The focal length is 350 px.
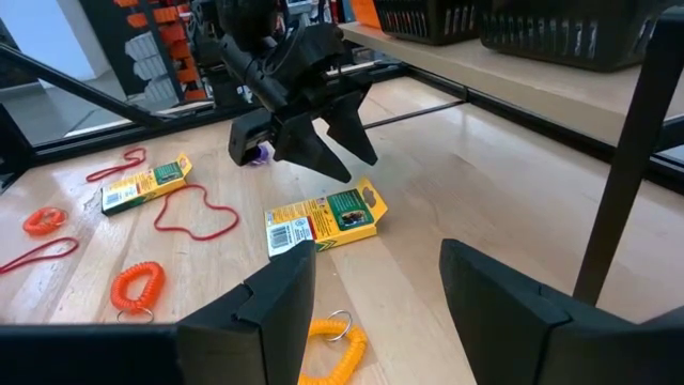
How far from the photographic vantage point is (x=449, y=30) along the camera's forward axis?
0.796ft

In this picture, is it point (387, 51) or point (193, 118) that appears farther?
point (193, 118)

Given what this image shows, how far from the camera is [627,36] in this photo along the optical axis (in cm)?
14.1

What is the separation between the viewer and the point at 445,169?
1.276 feet

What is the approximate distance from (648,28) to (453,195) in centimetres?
21.6

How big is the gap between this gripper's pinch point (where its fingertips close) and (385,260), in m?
0.180

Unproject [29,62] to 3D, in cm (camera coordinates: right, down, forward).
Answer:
(-48.4, -20.4, 52.9)

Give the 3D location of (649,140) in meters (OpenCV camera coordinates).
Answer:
(0.103, -0.018, 0.115)

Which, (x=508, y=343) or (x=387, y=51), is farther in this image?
(x=387, y=51)

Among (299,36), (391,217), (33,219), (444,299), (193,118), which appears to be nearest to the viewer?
(444,299)

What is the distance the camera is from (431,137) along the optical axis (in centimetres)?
46.4

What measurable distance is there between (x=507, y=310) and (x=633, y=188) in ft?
0.310

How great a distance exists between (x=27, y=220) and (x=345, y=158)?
39.9 centimetres

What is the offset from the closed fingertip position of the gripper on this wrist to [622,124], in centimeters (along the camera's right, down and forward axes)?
(9.0, -4.4, 1.4)

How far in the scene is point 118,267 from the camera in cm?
32.8

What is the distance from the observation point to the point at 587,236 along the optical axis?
0.271 meters

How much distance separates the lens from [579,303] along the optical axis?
66 millimetres

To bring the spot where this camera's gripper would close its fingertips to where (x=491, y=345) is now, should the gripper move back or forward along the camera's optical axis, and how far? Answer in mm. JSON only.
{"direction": "back", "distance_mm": 33}

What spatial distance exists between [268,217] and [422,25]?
215 mm

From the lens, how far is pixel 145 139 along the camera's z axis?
2.061 ft

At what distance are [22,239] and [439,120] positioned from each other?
54.8 cm

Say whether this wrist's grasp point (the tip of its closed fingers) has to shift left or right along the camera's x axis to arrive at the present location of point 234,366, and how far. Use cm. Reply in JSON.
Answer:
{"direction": "left", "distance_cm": 2.6}

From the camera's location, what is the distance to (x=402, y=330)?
227mm

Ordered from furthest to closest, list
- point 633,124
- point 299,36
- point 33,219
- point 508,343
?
1. point 33,219
2. point 299,36
3. point 633,124
4. point 508,343

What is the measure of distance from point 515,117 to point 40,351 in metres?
0.530

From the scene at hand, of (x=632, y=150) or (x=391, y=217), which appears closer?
(x=632, y=150)

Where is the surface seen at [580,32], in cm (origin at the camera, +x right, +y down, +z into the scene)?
(10.5, -7.2, 15.2)
